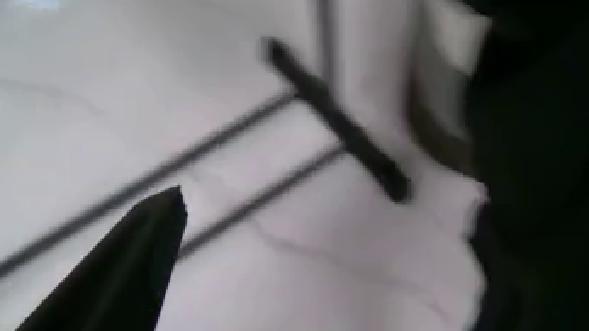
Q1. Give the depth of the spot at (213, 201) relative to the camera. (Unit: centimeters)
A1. 89.7

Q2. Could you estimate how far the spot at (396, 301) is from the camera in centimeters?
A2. 77.7

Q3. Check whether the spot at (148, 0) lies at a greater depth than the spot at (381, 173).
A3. yes

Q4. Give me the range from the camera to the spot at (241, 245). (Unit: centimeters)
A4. 84.9

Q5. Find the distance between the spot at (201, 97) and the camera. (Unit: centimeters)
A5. 101.7

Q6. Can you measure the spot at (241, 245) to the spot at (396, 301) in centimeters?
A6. 25.0

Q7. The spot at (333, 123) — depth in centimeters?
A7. 94.0

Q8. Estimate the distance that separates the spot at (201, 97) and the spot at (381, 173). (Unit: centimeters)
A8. 35.9

